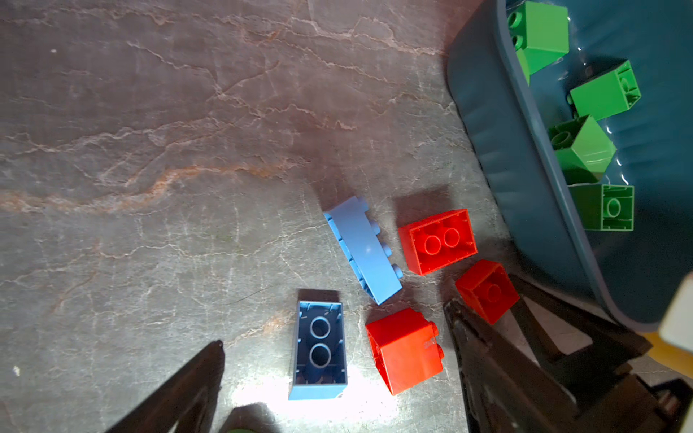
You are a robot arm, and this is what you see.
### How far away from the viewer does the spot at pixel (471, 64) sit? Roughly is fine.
163mm

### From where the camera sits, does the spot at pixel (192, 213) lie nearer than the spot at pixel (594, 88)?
yes

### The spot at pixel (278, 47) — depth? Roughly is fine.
171mm

